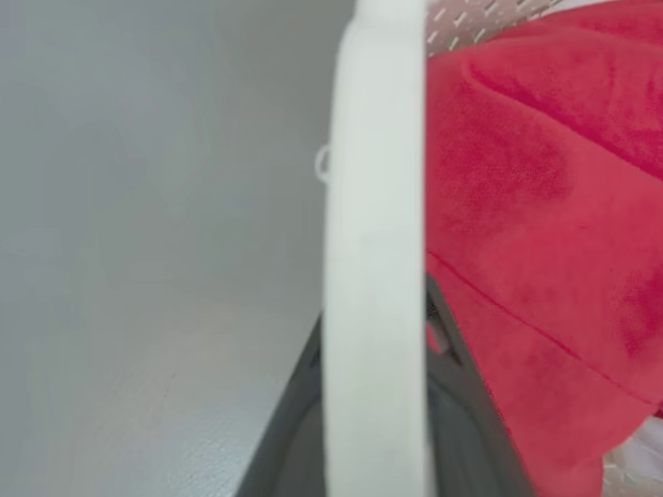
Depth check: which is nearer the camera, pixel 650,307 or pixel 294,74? pixel 650,307
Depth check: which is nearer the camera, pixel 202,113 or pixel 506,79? pixel 506,79
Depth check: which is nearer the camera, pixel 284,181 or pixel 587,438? pixel 587,438
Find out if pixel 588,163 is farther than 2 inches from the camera Yes.
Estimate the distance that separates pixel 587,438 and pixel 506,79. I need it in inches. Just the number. 3.6
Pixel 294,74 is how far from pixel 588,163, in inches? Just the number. 5.3
